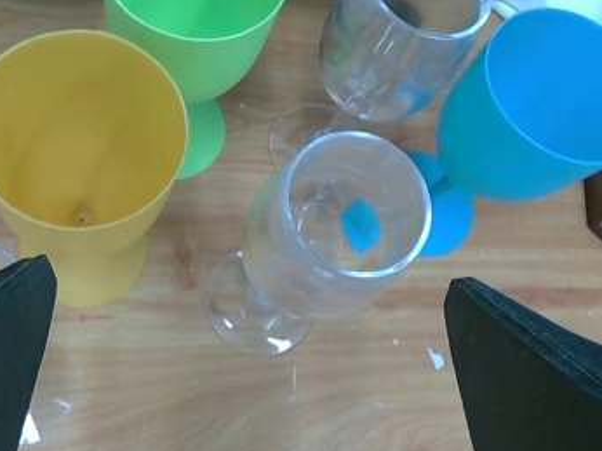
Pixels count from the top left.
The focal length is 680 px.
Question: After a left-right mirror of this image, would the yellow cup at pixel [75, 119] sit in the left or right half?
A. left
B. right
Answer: B

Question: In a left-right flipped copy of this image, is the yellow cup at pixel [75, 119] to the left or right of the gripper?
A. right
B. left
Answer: A

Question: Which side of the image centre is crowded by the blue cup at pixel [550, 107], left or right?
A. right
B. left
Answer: A

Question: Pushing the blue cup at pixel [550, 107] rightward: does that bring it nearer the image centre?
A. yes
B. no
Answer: B

